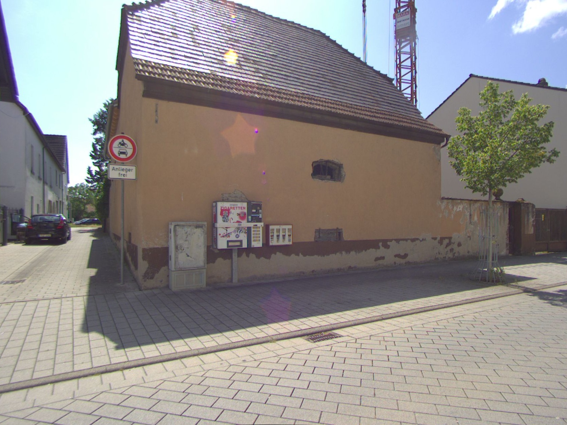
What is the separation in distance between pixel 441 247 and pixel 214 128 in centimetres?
884

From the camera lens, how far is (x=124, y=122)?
10110mm

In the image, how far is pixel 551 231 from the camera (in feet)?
55.1

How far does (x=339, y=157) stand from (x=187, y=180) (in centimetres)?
443

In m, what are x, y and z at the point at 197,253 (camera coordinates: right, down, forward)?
(-1.87, 0.84, 7.50)

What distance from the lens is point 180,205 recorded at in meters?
7.65

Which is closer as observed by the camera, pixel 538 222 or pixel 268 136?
pixel 268 136

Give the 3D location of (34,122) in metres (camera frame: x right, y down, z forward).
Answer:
(-15.98, -5.60, 21.94)

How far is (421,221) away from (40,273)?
11119 millimetres

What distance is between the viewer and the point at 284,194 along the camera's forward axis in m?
9.02

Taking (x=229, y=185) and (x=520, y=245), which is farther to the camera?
(x=520, y=245)

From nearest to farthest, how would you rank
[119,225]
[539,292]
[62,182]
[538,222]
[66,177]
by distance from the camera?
1. [539,292]
2. [119,225]
3. [538,222]
4. [62,182]
5. [66,177]

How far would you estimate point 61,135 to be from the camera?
1714 inches

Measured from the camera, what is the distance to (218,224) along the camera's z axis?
768 cm

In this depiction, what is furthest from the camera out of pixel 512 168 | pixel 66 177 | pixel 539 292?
pixel 66 177

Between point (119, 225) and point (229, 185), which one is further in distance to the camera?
point (119, 225)

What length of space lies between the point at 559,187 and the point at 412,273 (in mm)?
13662

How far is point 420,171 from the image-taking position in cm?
1183

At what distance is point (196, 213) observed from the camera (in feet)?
25.8

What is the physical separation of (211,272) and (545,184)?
60.4ft

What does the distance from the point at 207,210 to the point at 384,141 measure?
606cm

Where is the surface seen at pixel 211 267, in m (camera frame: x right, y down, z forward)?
(-1.69, 1.23, 8.04)

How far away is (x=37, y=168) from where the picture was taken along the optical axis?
81.9 ft
